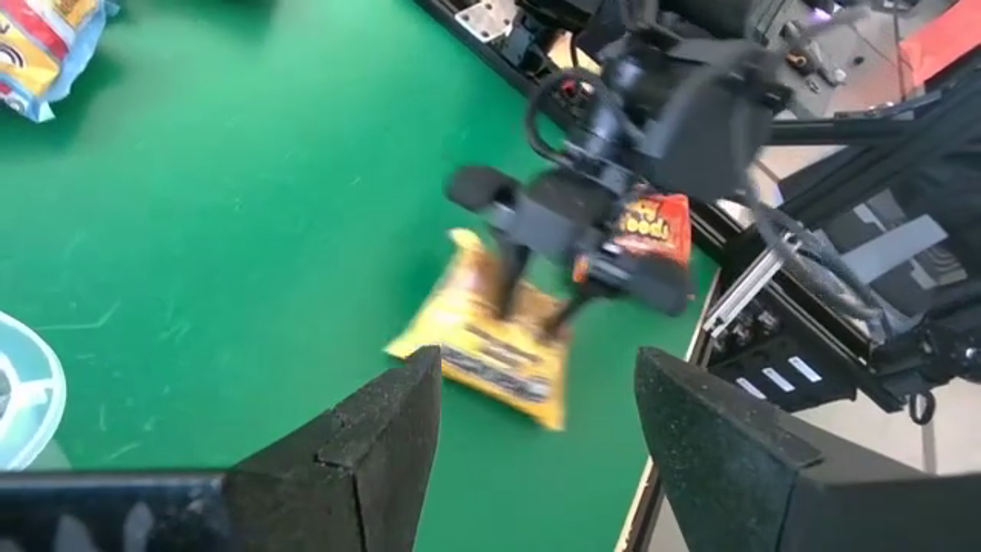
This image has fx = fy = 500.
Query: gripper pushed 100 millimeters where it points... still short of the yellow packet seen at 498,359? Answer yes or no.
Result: yes
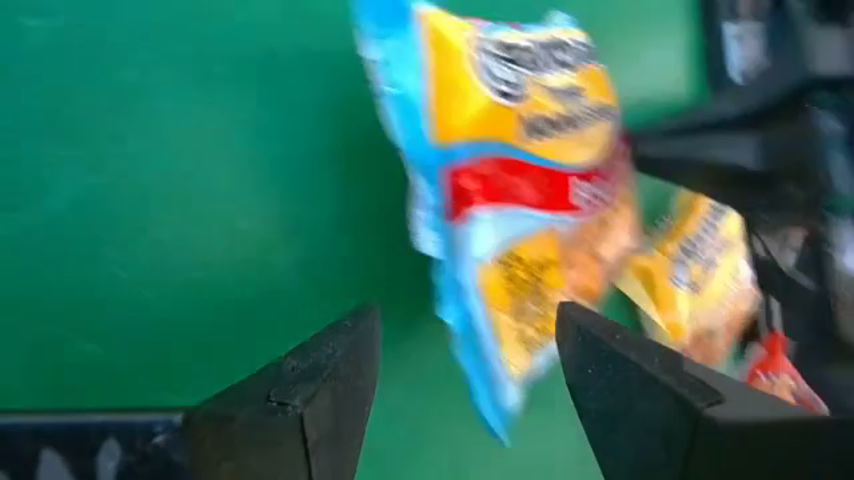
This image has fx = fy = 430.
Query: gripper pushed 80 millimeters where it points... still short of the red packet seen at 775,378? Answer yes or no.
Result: yes
